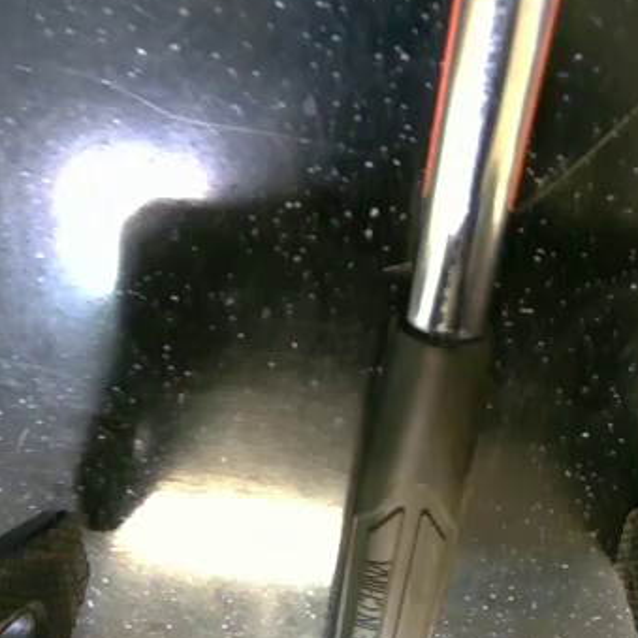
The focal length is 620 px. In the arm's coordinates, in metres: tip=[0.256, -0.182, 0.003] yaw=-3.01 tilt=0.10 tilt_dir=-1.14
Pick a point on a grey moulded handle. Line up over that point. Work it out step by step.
Grey moulded handle: at (414, 478)
Going straight down, the gripper lands at: (356, 520)
Gap right in the picture ≈ 0.009 m
Gap up in the picture ≈ 0.012 m
Picture right, in the arm's axes = (cos(yaw), sin(yaw)) = (cos(-3.01), sin(-3.01)) = (-0.991, -0.131)
Picture up, in the arm's axes = (-sin(yaw), cos(yaw)) = (0.131, -0.991)
Move = gap right × picture right + gap up × picture up = 0.009 × (-0.991, -0.131) + 0.012 × (0.131, -0.991) = (-0.007, -0.013) m
Target = tip + move = (0.256, -0.182) + (-0.007, -0.013) = (0.249, -0.195) m
Length of the move = √((-0.007)² + (-0.013)²) = 0.015 m
Lined up already (within 0.02 m)? 0.015 < 0.02, so yes
